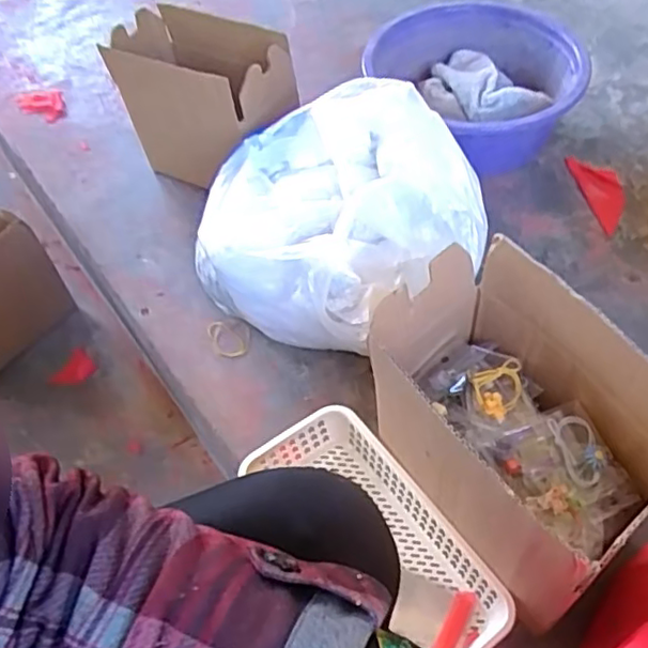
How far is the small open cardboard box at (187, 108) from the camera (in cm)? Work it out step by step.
Opposite edges: (109, 76), (296, 77)
Physical span ≈ 23.6 cm
Span in the image = √((296 - 109)² + (77 - 76)²) = 187 px
Focal length ≈ 670 px
Depth = focal length × physical span / span in the image = 670 × 23.6 / 187 = 84.6 cm
